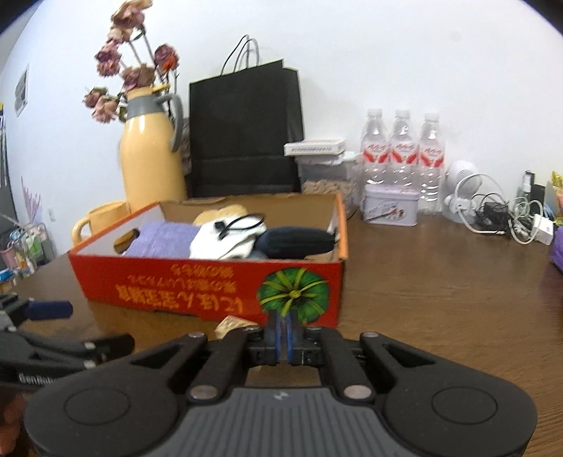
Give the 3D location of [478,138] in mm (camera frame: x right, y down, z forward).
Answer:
(441, -259, 423)

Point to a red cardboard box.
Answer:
(211, 281)

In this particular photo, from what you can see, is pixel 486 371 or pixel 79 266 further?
pixel 79 266

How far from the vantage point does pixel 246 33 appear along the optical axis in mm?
479

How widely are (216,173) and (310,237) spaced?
0.399 metres

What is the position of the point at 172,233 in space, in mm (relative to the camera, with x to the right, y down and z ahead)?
(-130, -24, 292)

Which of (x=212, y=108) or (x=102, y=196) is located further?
(x=102, y=196)

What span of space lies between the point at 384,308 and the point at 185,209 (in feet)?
1.180

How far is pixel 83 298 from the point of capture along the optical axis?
27.8 cm

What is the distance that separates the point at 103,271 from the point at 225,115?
1.366 ft

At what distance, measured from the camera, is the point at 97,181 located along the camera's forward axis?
86.8cm

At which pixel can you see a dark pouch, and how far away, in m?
(296, 241), 0.237 m

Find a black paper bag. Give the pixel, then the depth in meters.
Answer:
(246, 134), 0.497 meters

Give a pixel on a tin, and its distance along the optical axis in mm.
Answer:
(391, 209), 441 mm

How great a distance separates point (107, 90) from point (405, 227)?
844 millimetres

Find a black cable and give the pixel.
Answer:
(220,225)

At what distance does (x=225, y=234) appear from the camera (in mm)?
261

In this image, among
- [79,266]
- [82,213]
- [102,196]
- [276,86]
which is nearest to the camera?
[79,266]

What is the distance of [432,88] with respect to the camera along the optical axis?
41.5cm

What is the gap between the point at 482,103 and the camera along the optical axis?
1.253 ft

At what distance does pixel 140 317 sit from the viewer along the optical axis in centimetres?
24.5

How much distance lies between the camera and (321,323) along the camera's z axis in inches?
8.46

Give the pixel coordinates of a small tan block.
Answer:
[231, 325]
